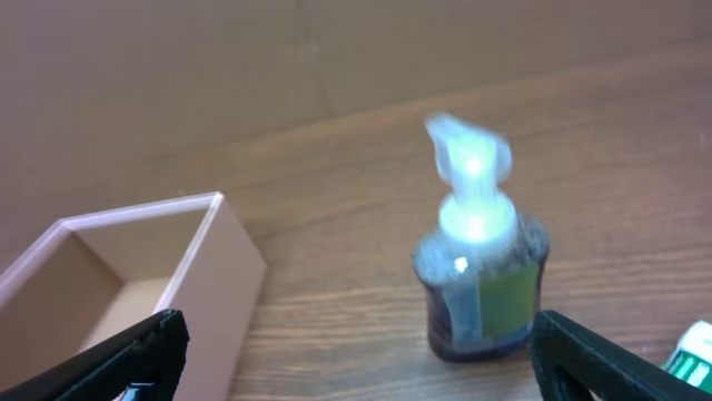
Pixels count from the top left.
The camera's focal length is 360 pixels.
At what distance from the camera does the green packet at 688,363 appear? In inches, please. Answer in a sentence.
I'd say 8.1 inches.
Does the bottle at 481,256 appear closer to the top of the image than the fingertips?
Yes.
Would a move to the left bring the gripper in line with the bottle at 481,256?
No
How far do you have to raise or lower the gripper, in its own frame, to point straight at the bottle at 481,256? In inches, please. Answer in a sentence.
It's 1.6 inches down.
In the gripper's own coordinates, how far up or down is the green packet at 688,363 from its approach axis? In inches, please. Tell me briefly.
Approximately 3.9 inches down.
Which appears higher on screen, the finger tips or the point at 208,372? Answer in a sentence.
In the photo, the finger tips appear higher than the point at 208,372.
